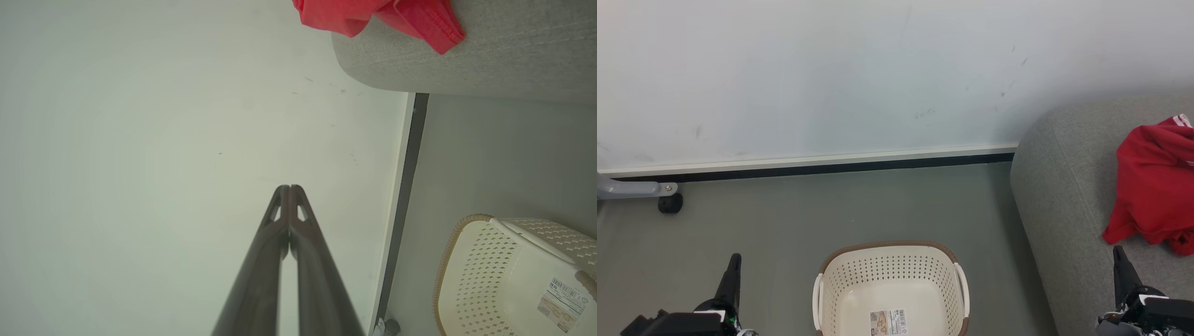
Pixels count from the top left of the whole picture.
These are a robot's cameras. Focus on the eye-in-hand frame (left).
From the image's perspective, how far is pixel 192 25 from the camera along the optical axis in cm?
49.0

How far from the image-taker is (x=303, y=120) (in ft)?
1.981

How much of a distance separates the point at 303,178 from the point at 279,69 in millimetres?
297

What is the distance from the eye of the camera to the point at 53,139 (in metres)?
0.544

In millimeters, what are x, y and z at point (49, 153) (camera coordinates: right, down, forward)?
(-650, -71, 554)

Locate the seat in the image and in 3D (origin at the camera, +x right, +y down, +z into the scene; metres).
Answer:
[465,61], at (0.133, -0.097, 0.178)

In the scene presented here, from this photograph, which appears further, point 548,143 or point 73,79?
point 73,79

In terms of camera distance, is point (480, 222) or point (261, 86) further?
point (261, 86)

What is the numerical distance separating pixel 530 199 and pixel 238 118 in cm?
63.8

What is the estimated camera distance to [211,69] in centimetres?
53.2

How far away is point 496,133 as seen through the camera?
17.84 inches

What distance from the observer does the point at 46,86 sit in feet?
1.627

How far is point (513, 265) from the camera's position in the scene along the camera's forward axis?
42.3cm

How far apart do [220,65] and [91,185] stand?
1.603 feet

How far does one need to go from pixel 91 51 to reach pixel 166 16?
0.190 metres

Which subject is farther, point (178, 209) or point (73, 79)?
point (178, 209)

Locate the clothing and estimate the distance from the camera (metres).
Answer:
(347, 14), 0.161 metres

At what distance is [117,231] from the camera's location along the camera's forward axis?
672 mm

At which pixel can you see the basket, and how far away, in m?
(509, 274), 0.434 m

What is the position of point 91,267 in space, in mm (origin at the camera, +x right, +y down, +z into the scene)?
(-681, 279, 706)
